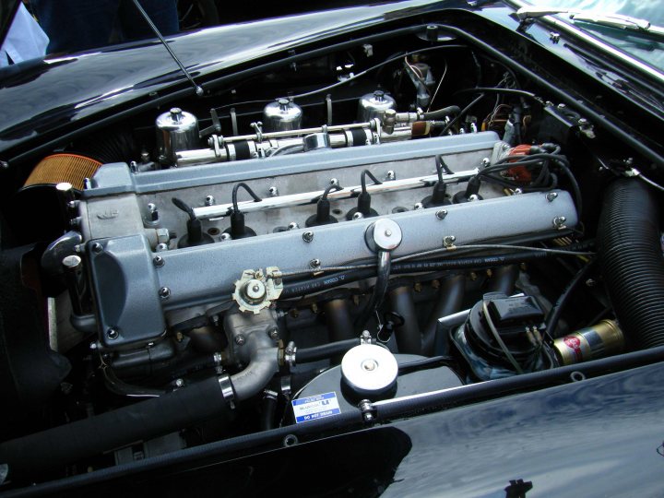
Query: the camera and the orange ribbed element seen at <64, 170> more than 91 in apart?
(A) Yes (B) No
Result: B
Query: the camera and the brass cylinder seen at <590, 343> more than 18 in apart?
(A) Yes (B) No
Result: A
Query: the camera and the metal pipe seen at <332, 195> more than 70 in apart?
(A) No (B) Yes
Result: A
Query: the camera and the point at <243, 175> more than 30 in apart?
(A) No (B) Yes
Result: B
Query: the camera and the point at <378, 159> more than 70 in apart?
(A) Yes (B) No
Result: B
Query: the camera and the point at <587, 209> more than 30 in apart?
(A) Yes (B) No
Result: A
